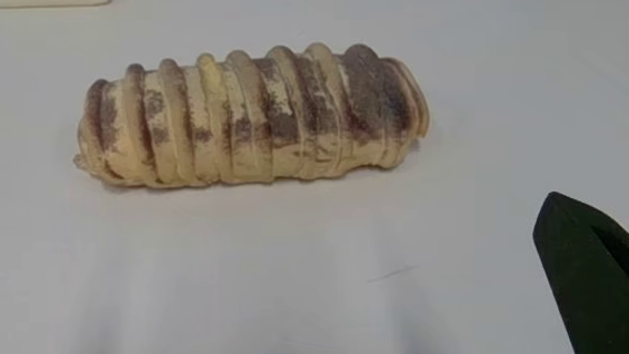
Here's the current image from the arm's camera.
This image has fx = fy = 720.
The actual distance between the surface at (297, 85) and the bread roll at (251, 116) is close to three centimetres.
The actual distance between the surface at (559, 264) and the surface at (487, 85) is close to thirty-one centimetres.
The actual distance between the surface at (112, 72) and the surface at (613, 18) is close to thirty-two centimetres.
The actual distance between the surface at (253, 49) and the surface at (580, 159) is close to nineteen centimetres.
